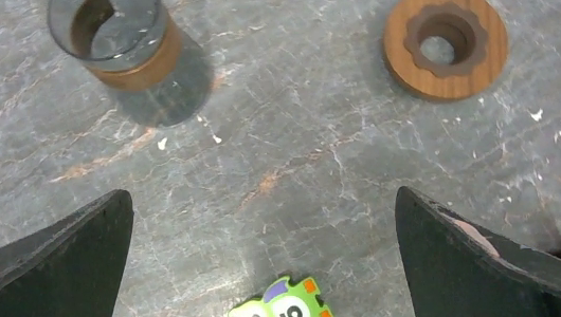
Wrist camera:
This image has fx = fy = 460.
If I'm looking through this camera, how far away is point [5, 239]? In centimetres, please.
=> approximately 37.8 cm
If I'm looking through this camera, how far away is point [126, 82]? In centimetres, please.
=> approximately 30.7 cm
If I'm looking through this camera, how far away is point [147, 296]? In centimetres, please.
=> approximately 36.5 cm
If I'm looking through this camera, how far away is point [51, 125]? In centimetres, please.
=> approximately 39.7 cm
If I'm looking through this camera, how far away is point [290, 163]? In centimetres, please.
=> approximately 38.2 cm
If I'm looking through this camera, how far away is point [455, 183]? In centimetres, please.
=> approximately 37.4 cm
